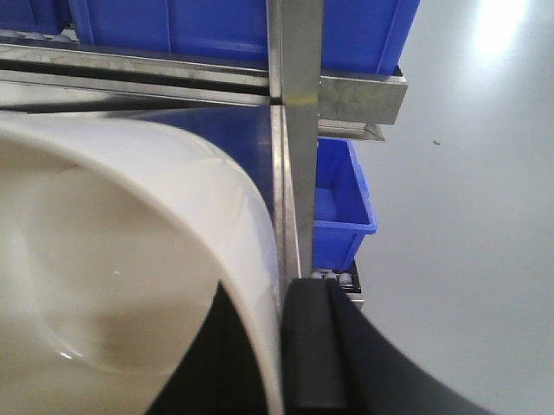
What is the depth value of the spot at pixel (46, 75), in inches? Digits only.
21.9
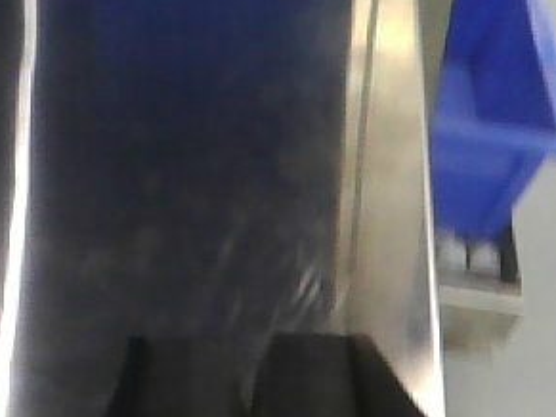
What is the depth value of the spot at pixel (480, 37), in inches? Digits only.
50.9
